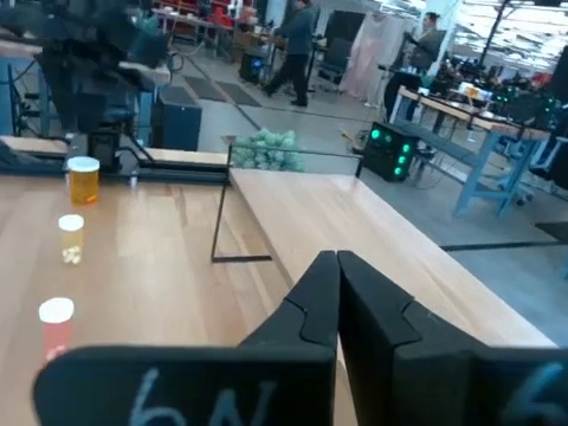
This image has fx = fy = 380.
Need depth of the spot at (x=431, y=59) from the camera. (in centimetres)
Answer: Close to 422 cm.
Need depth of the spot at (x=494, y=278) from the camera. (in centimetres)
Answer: Close to 251 cm.
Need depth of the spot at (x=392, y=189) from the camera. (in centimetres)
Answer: Close to 368 cm.
